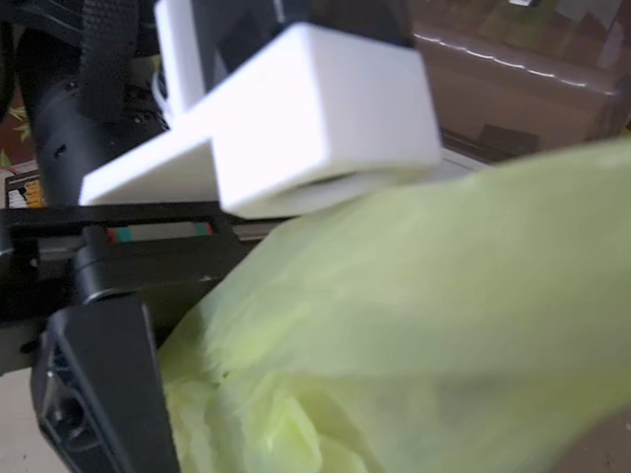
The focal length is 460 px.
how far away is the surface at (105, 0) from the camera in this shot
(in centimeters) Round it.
12 centimeters.
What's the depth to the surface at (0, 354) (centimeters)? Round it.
12 centimeters.
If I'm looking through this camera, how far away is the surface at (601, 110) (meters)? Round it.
0.35 meters.
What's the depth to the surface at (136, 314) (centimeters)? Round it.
11 centimeters.
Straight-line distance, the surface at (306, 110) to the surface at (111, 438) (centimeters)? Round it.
8 centimeters.
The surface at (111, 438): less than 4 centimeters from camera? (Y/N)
N.
